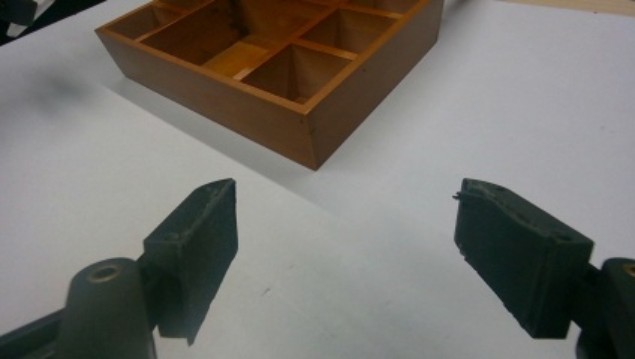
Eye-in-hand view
Quick sanity check: pixel column 472, row 138 more than 6 in out from the camera? True or false?
True

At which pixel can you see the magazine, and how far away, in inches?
This image doesn't seem to have a magazine in it.

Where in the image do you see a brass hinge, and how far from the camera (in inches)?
No brass hinge in view, so I can't say.

Find a wooden tray and give the pixel.
column 300, row 126

